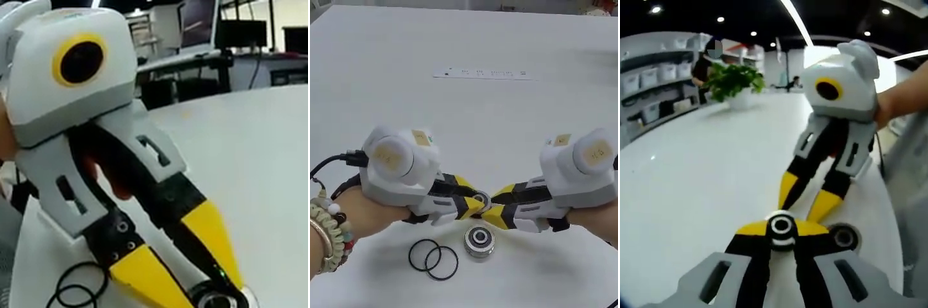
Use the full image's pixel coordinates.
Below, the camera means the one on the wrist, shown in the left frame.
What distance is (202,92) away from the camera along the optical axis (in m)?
2.56

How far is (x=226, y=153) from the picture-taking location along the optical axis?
0.31m

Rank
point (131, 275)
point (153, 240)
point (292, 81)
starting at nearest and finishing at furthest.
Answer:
1. point (131, 275)
2. point (153, 240)
3. point (292, 81)

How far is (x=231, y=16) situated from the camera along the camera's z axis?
13.453 ft

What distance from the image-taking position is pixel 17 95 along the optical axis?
0.11m

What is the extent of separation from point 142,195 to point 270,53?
258.0 centimetres

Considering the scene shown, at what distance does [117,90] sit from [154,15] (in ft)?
17.92

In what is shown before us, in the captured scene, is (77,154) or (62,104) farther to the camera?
(77,154)

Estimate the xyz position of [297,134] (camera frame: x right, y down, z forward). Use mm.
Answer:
(201, -35, 333)

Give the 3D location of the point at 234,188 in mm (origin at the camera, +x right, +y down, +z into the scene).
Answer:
(76, 33, 236)

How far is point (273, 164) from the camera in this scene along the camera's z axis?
0.27 metres

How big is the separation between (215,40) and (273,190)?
1.752ft

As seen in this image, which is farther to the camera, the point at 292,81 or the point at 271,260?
the point at 292,81

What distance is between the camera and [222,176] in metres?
0.26

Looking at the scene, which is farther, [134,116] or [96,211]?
[134,116]

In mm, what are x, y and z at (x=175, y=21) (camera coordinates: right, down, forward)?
(260, -2717, 4833)

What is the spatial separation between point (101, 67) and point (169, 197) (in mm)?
77

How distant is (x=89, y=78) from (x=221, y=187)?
0.17 metres

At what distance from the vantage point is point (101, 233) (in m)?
0.12

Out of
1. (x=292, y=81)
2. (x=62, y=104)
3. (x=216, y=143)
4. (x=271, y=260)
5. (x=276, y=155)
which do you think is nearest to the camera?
(x=62, y=104)

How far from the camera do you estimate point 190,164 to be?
0.31m

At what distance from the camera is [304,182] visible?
21.9 centimetres

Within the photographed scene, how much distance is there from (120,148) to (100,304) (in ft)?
0.33
